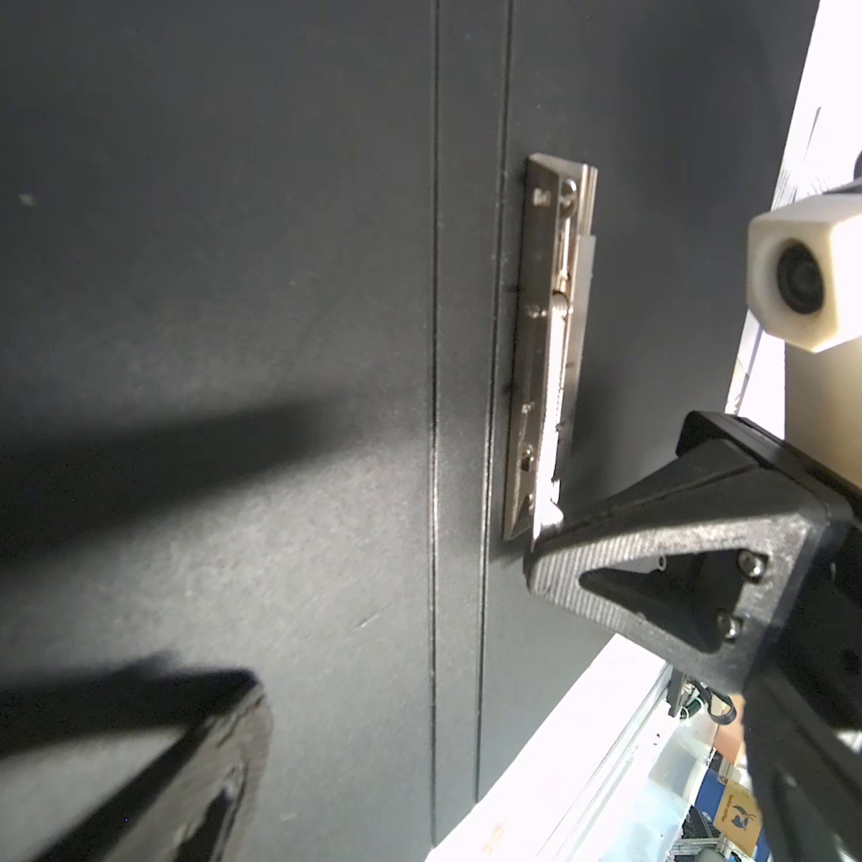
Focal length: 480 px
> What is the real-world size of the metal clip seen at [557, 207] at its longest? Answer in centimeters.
9.6 cm
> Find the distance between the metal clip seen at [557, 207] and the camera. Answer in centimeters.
11.2 cm
